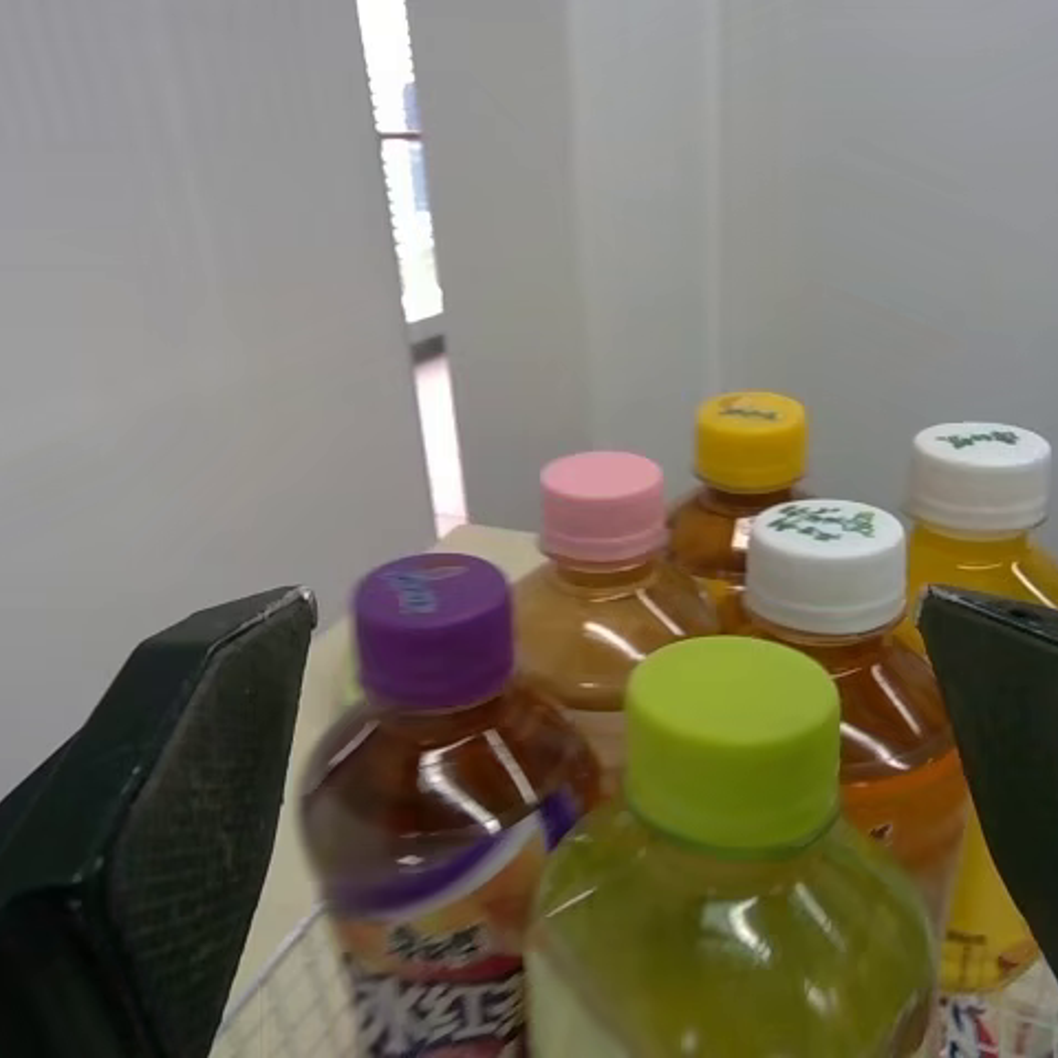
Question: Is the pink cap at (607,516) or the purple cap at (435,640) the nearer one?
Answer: the purple cap

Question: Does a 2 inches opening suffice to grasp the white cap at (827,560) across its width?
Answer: yes

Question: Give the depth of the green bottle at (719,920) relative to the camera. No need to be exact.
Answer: about 5 inches

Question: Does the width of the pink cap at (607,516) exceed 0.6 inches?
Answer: yes

